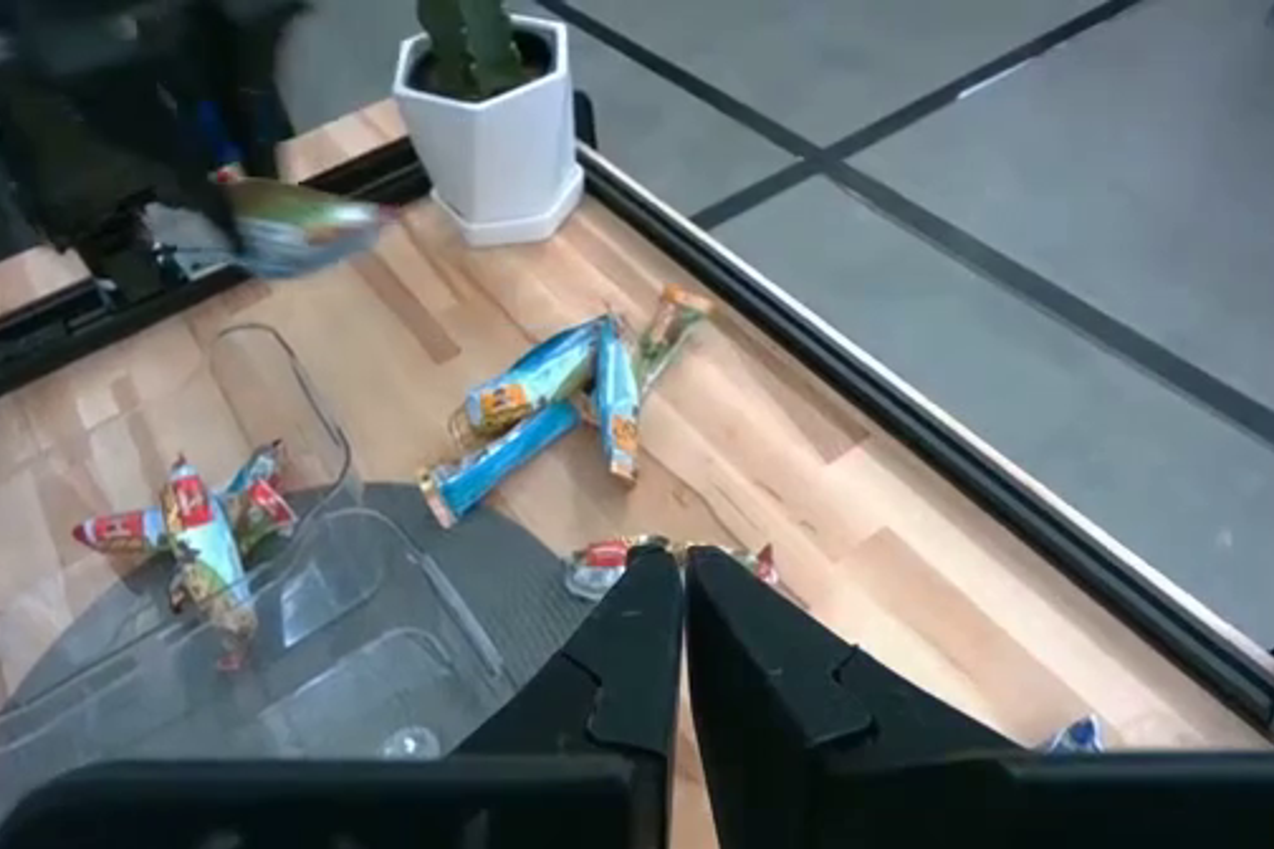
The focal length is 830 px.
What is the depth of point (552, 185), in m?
0.68
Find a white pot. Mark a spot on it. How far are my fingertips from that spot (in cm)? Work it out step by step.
Where the fingertips would meet: pixel (697, 588), depth ≈ 10.9 cm
White pot: pixel (496, 147), depth ≈ 61.9 cm
Forward = object depth − fingertip depth = 61.9 − 10.9 = 51.0 cm
Right of the fingertips ≈ -10.1 cm
Down from the fingertips ≈ -24.4 cm
Distance = √(forward² + right² + down²) = √(51.0² + (-10.1)² + (-24.4)²) = 57.4 cm
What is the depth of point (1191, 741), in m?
0.41
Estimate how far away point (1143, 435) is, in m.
1.53
